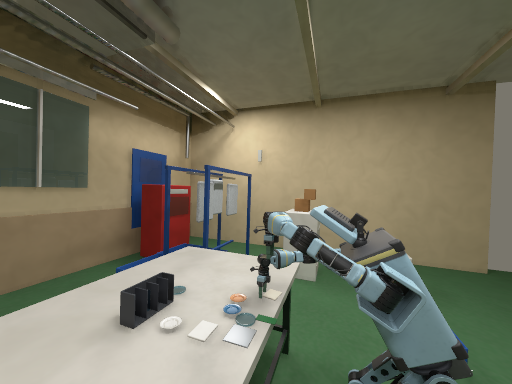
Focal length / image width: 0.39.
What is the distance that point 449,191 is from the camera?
13.843ft

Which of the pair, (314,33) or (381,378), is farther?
(314,33)

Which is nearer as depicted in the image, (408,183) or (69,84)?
(69,84)

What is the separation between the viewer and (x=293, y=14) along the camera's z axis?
2.636 meters

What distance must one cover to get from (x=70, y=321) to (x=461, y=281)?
5.210 meters

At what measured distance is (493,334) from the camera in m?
2.258

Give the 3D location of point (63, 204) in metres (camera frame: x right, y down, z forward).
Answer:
(-3.079, 0.200, 3.384)

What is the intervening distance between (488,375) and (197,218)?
3.107 meters

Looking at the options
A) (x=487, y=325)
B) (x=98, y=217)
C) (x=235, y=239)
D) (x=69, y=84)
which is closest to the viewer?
(x=487, y=325)

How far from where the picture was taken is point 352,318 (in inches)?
96.99

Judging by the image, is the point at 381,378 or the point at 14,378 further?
the point at 381,378

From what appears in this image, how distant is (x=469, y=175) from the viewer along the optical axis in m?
4.112

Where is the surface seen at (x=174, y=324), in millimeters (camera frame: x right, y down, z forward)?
(-393, 639, 1020)

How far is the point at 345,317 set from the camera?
2479mm

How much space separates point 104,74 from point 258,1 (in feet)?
9.487

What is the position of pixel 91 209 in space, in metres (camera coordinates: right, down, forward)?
(-2.939, 0.313, 3.779)

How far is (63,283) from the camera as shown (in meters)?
3.097

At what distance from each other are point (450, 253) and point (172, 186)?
5.789 metres

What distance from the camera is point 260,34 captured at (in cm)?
299.4

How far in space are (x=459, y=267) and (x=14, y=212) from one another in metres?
7.494

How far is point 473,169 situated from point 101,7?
248.06 inches

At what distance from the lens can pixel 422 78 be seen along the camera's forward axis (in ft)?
13.113

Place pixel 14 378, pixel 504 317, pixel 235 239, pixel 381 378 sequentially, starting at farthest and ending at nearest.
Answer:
pixel 235 239 > pixel 504 317 > pixel 381 378 > pixel 14 378
